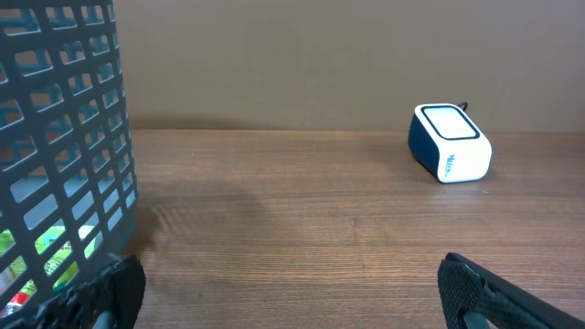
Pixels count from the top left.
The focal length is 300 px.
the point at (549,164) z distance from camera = 51.9 cm.
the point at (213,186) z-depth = 43.9 cm.
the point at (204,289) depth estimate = 28.6 cm.
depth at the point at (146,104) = 60.5 cm.
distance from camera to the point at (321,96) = 59.8 cm.
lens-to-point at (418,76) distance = 57.7 cm.
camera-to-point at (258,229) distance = 36.0 cm.
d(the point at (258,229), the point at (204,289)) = 9.6 cm.
